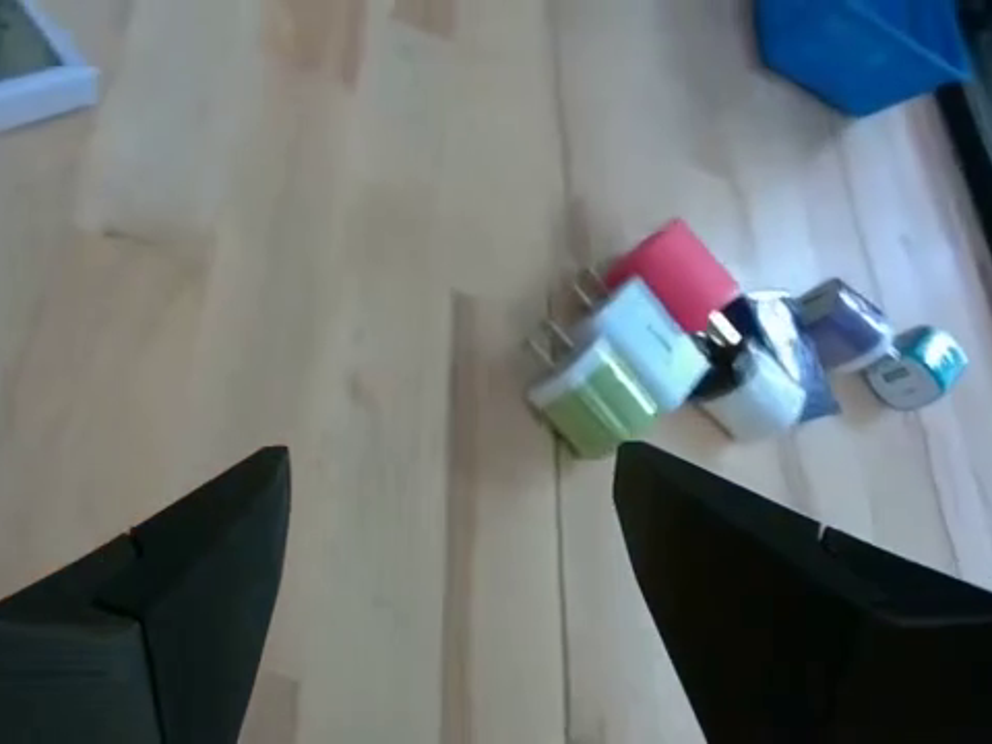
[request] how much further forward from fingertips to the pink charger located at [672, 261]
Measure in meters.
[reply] roughly 0.168 meters
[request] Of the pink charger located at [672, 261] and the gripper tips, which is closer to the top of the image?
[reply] the pink charger located at [672, 261]
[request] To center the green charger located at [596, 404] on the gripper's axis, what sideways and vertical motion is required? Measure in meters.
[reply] right by 0.053 meters, down by 0.036 meters
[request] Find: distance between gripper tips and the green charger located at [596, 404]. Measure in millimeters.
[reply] roughly 129 millimeters
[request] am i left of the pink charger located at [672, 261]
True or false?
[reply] true
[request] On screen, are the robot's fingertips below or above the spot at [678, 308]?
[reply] below
